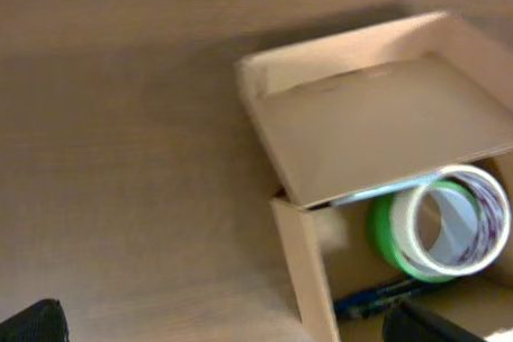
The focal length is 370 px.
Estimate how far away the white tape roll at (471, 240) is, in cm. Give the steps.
Physical size ≈ 9.2 cm
Edges: (403, 252), (504, 193)
Apparent size = √((504 - 403)² + (252 - 193)²) = 117 px
Depth = focal length × physical size / apparent size = 370 × 9.2 / 117 = 29.1 cm
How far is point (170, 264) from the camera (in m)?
0.353
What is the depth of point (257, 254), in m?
0.359
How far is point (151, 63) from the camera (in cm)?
34.5
